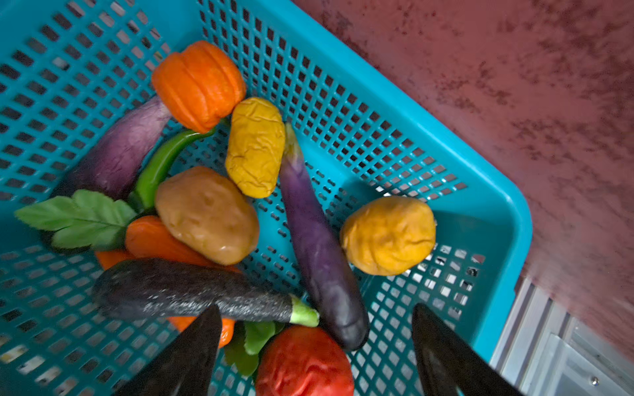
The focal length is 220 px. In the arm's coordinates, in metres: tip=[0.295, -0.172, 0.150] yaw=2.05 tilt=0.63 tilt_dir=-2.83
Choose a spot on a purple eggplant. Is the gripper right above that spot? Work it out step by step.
Purple eggplant: pixel (327, 273)
Spot straight below the gripper: (295, 265)
Offset right in the picture ≈ 0.024 m
Offset up in the picture ≈ 0.001 m
Picture right, in the arm's axes = (cos(yaw), sin(yaw)) = (cos(2.05), sin(2.05)) = (-0.461, 0.887)
Picture up, in the arm's axes = (-sin(yaw), cos(yaw)) = (-0.887, -0.461)
Move = offset right × picture right + offset up × picture up = 0.024 × (-0.461, 0.887) + 0.001 × (-0.887, -0.461) = (-0.012, 0.021) m
New position = tip + move = (0.295, -0.172) + (-0.012, 0.021) = (0.283, -0.151) m
Length of the move = √((-0.012)² + 0.021²) = 0.024 m
Lined up (within 0.02 m)? 0.024 ≥ 0.02, so no
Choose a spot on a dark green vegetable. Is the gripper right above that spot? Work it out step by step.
Dark green vegetable: pixel (146, 287)
Spot straight below the gripper: (295, 265)
Offset right in the picture ≈ -0.103 m
Offset up in the picture ≈ -0.001 m
Picture right, in the arm's axes = (cos(yaw), sin(yaw)) = (cos(2.05), sin(2.05)) = (-0.461, 0.887)
Picture up, in the arm's axes = (-sin(yaw), cos(yaw)) = (-0.887, -0.461)
Move = offset right × picture right + offset up × picture up = -0.103 × (-0.461, 0.887) + (-0.001) × (-0.887, -0.461) = (0.048, -0.091) m
New position = tip + move = (0.295, -0.172) + (0.048, -0.091) = (0.343, -0.263) m
Length of the move = √(0.048² + (-0.091)²) = 0.103 m
Lined up (within 0.02 m)? 0.103 ≥ 0.02, so no
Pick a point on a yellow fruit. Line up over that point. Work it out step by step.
Yellow fruit: pixel (388, 233)
Spot straight below the gripper: (295, 265)
Offset right in the picture ≈ 0.075 m
Offset up in the picture ≈ 0.032 m
Picture right, in the arm's axes = (cos(yaw), sin(yaw)) = (cos(2.05), sin(2.05)) = (-0.461, 0.887)
Picture up, in the arm's axes = (-sin(yaw), cos(yaw)) = (-0.887, -0.461)
Move = offset right × picture right + offset up × picture up = 0.075 × (-0.461, 0.887) + 0.032 × (-0.887, -0.461) = (-0.063, 0.052) m
New position = tip + move = (0.295, -0.172) + (-0.063, 0.052) = (0.232, -0.120) m
Length of the move = √((-0.063)² + 0.052²) = 0.082 m
Lined up to begin with (within 0.02 m)? 0.082 ≥ 0.02, so no
